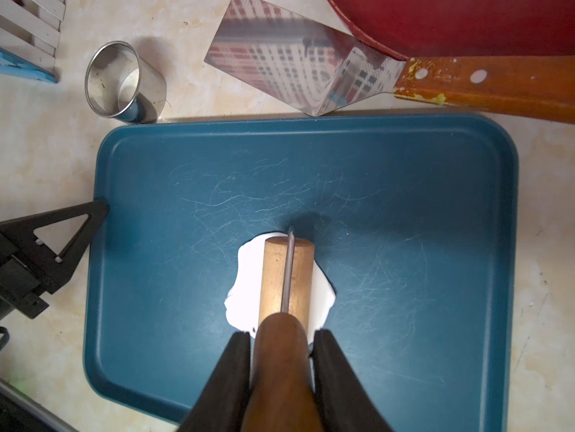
(1) From where the camera sits, does the spot at (51, 265) lie nearer than the roller located at (271, 276)? Yes or no?
Solution: no
(2) Distance from the dough located at (245, 296) to the blue tray located at (399, 187)?
Solution: Around 14.9 cm.
(3) From the camera, how far is the spot at (237, 112)?
Solution: Depth: 21.7 cm.
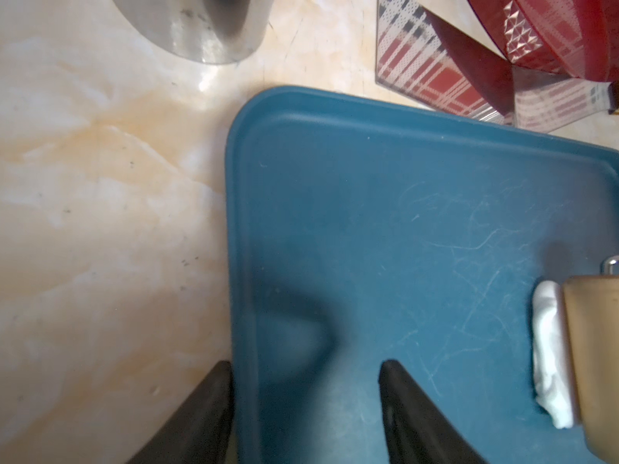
(4) Distance from the table located at (71, 240) to the spot at (96, 149)?
Solution: Around 3.2 cm.
(5) From the camera, how far is the table located at (71, 240)?
Solution: Depth: 8.7 cm.
